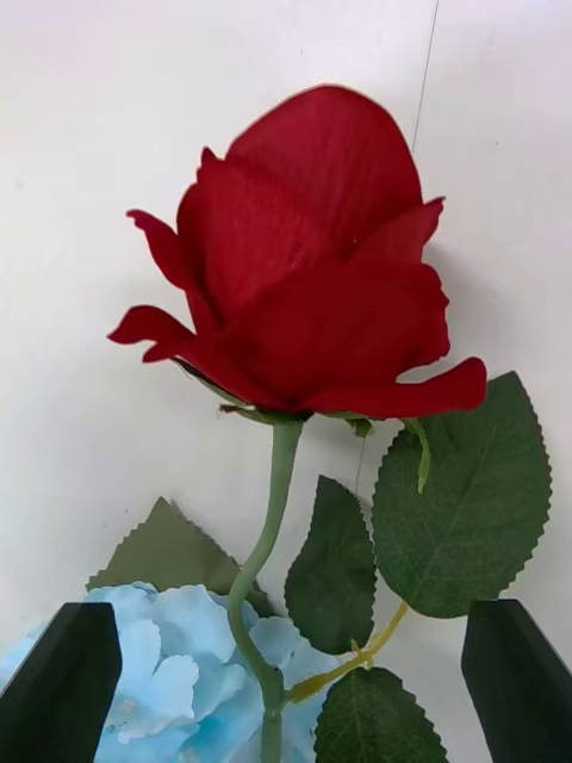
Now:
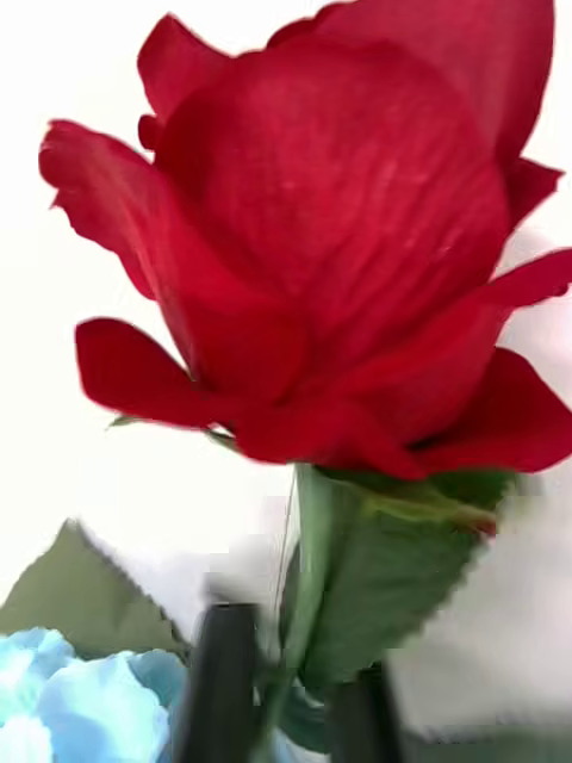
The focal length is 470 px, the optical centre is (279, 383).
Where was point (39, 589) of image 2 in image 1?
[143, 552]
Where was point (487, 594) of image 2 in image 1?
hidden
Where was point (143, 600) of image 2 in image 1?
[227, 561]
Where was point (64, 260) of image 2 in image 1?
[163, 285]
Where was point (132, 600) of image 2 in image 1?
[219, 561]
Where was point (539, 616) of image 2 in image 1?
[547, 566]
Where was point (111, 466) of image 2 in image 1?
[201, 453]
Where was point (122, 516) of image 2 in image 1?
[209, 494]
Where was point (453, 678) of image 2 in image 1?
hidden
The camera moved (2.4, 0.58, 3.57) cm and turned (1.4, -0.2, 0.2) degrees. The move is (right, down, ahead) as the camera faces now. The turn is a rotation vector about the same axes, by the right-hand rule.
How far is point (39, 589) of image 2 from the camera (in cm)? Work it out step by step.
Match in image 1: (143, 552)
Lens distortion: small
With the camera's turn undone = (143, 552) rotated by (-1.4, 0.2, -0.2) degrees = (144, 565)
Parallax in x = 144 − 39 = 105 px
Pixels from centre = 144 − 279 = -135 px
Depth = (focal length × move right − pixels from centre × move ahead) ÷ parallax = (470 × 2.4 − (-135) × 3.57) ÷ 105 = (1128 − (-481.95)) ÷ 105 = 1609.95 ÷ 105 = 15.3 cm
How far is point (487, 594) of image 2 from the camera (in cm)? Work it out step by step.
Match in image 1: hidden, so can't triangulate
Depth by eye ≈ 11.4 cm
